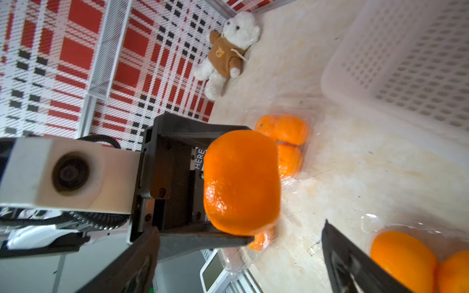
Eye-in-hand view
**Question:** In the camera view, which way is the white perforated plastic basket near x=396, y=74 from the orange near x=241, y=185: left or right?
**Answer:** right

**Question:** If the orange near x=241, y=185 stays put, does the white perforated plastic basket near x=396, y=74 need a nudge closer to the camera or farther from the camera to meet it?
**Answer:** closer

**Question:** Which direction in the image, down or up, should the orange near x=241, y=185 be moved toward the white perforated plastic basket near x=396, y=74?
**Answer:** up

